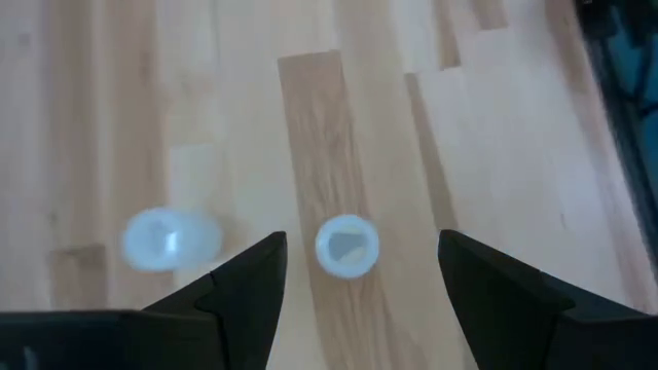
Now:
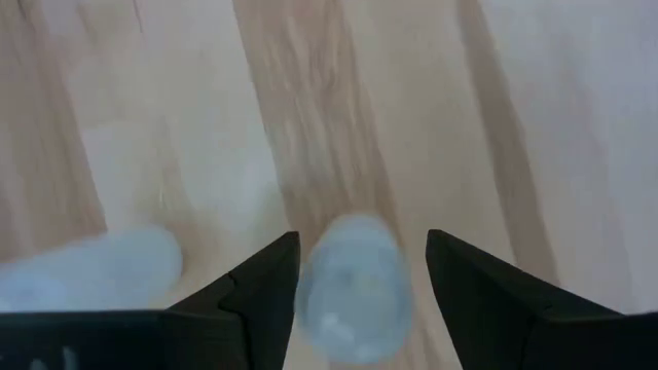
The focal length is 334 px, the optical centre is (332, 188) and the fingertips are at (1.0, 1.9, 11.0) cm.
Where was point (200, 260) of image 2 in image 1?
[236, 242]
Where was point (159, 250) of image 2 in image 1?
[210, 232]
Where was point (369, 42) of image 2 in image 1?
[362, 120]
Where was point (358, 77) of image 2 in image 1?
[353, 139]
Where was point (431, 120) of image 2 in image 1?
[395, 170]
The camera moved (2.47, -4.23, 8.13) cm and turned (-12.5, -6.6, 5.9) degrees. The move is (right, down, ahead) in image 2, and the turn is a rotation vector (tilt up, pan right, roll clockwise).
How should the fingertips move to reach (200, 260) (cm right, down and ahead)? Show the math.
Match in image 1: (236, 242)
Lens distortion: small
With the camera's turn undone = (236, 242) rotated by (12.5, 6.6, -5.9) degrees = (280, 176)
Shift in y = 176 - 260 = -84 px
Pixels from centre = 176 - 188 = -12 px
Depth = (focal length * move down - pixels from centre * move ahead) / shift = (334 * (-4.23) - (-12) * 8.13) / (-84) = (-1412.82 - (-97.56)) / (-84) = -1315.26 / (-84) = 15.7 cm
Right of the camera = (x - centre x) * depth / focal length = (200 - 332) * 15.7 / 334 = -6.2 cm
Down from the camera = (y - centre y) * depth / focal length = (260 - 188) * 15.7 / 334 = 3.4 cm
From the fingertips = (right, down, depth) - fingertips = (-6.2, 3.4, 15.7) - (1.0, 1.9, 11.0) = (-7.2, 1.5, 4.7) cm
Would the fingertips close on that exact spot? no
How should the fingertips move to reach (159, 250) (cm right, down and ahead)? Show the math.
Match in image 1: (210, 232)
Lens distortion: small
With the camera's turn undone = (210, 232) rotated by (12.5, 6.6, -5.9) degrees = (254, 168)
Shift in x = 254 - 159 = 95 px
Pixels from centre = 254 - 332 = -78 px
Depth = (focal length * move right - pixels from centre * move ahead) / shift = (334 * 2.47 - (-78) * 8.13) / 95 = (824.98 - (-634.14)) / 95 = 1459.12 / 95 = 15.4 cm
Right of the camera = (x - centre x) * depth / focal length = (159 - 332) * 15.4 / 334 = -8.0 cm
Down from the camera = (y - centre y) * depth / focal length = (250 - 188) * 15.4 / 334 = 2.9 cm
From the fingertips = (right, down, depth) - fingertips = (-8.0, 2.9, 15.4) - (1.0, 1.9, 11.0) = (-9.0, 1.0, 4.4) cm
Would the fingertips close on that exact spot? no
